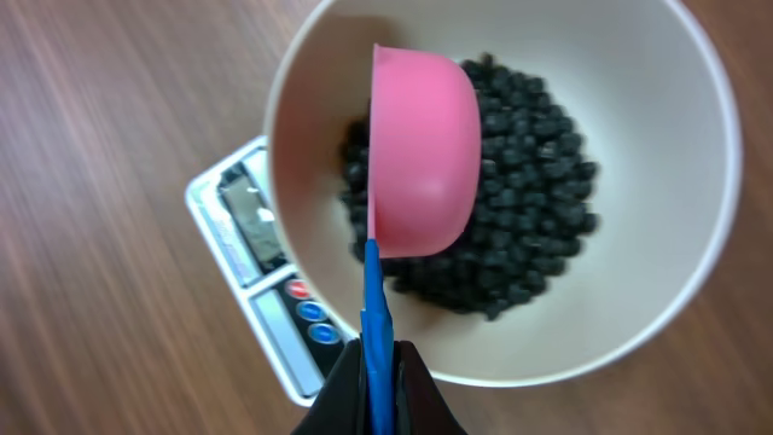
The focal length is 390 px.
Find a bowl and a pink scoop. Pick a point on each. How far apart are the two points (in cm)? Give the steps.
Bowl: at (623, 58), depth ≈ 16.0 cm
Pink scoop: at (425, 119), depth ≈ 12.5 cm
Offset in the image plane ≈ 9.2 cm
Depth offset = 16.0 − 12.5 = 3.5 cm
Distance = √(offset in the image plane² + depth offset²) = √(9.2² + 3.5²) = 9.8 cm
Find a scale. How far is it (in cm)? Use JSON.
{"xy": [302, 338], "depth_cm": 22.4}
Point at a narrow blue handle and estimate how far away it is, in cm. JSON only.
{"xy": [375, 315], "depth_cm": 8.1}
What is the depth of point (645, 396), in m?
0.227
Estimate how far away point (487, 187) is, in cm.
18.1
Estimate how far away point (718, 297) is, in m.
0.228
